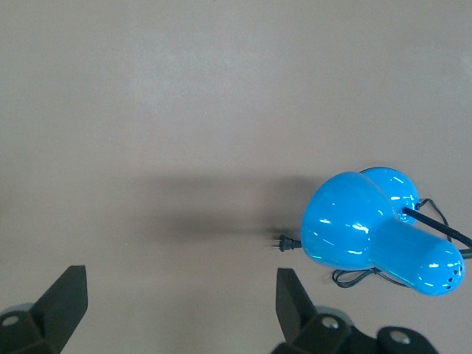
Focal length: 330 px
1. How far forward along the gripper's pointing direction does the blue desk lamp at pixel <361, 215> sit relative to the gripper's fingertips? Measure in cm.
About 16.7 cm
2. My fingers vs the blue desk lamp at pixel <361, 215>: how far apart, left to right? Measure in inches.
6.8 in to the right
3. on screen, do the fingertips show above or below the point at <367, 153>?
Below
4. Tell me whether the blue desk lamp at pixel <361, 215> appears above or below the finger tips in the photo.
Above
